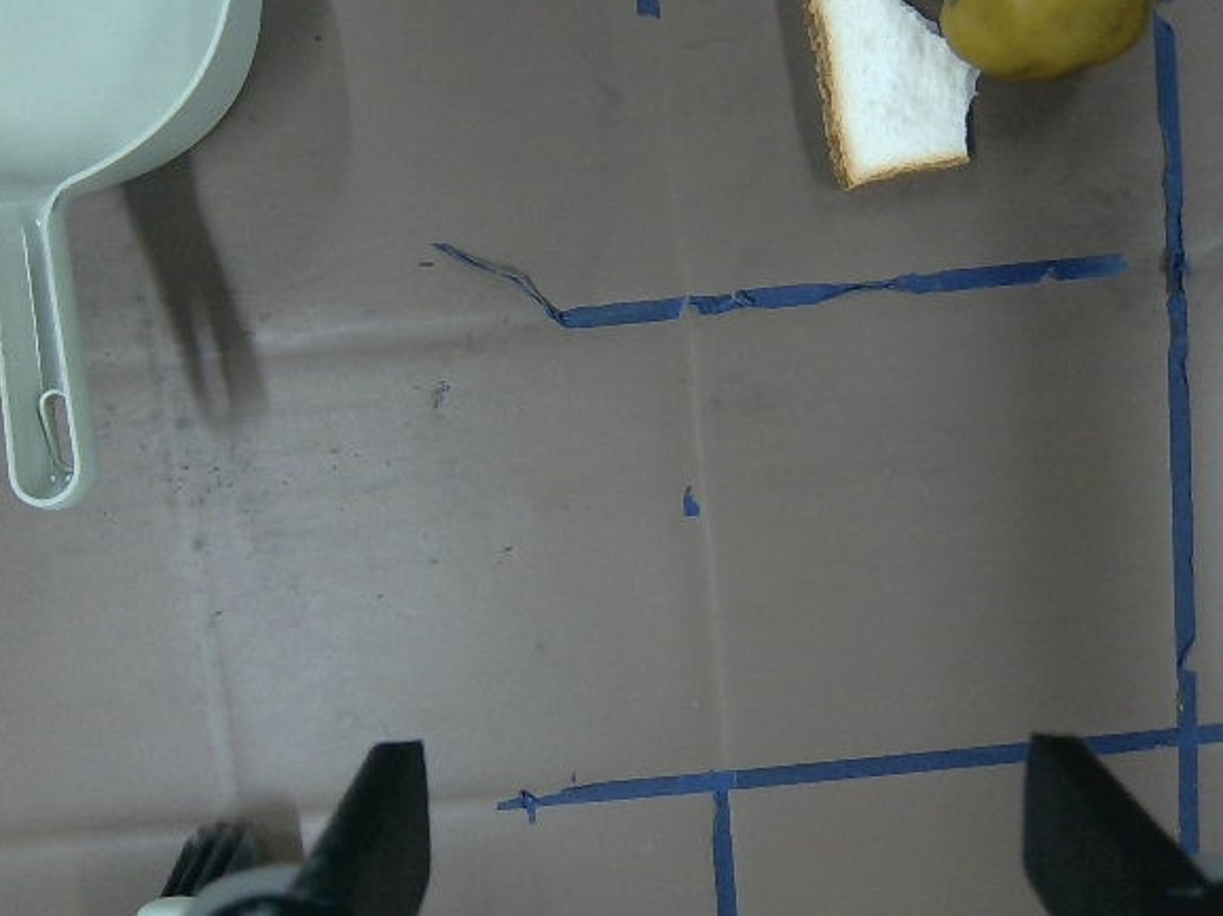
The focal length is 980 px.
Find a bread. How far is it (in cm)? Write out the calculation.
Location: (896, 92)
Opposite edges: (818, 66), (945, 44)
Size in pixels = sqrt((945 - 818)**2 + (66 - 44)**2) = 129 px
Real size ~ 5.7 cm
Distance = focal length * real size / size in pixels = 980 * 5.7 / 129 = 43.3 cm
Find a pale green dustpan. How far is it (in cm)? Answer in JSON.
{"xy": [111, 7], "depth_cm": 45.1}
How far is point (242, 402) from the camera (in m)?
0.474
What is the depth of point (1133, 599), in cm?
48.7
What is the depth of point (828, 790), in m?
0.499
